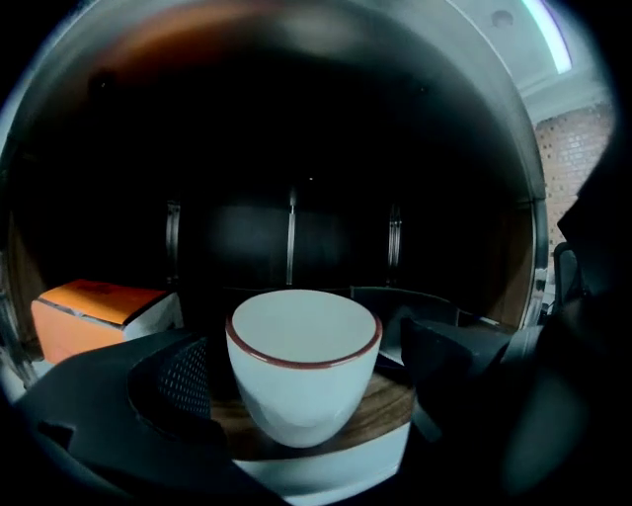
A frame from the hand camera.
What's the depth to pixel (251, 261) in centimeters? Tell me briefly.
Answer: Estimated at 40.3 centimetres.
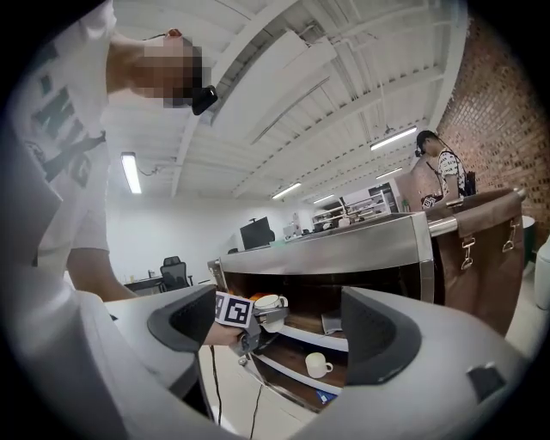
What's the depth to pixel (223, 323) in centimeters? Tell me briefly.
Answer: Estimated at 21.6 centimetres.
